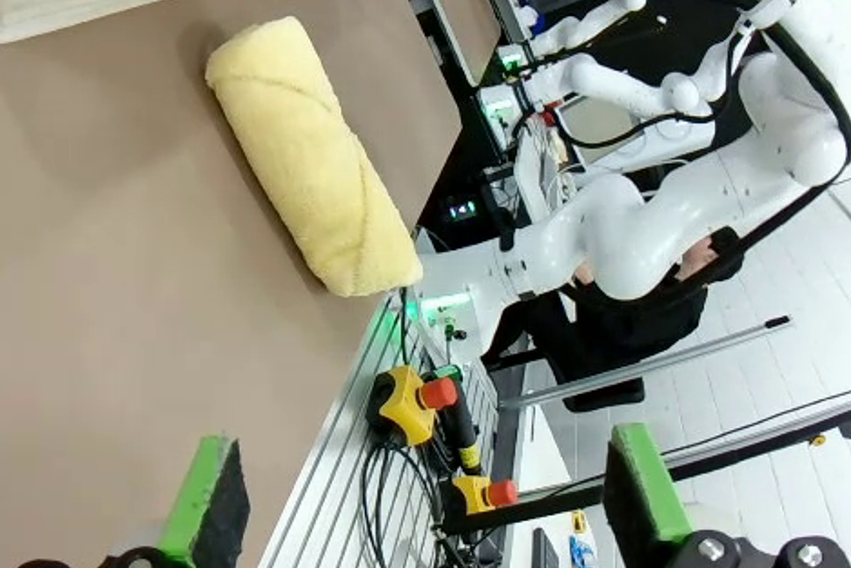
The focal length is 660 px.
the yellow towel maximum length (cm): 21.4
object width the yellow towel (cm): 8.0
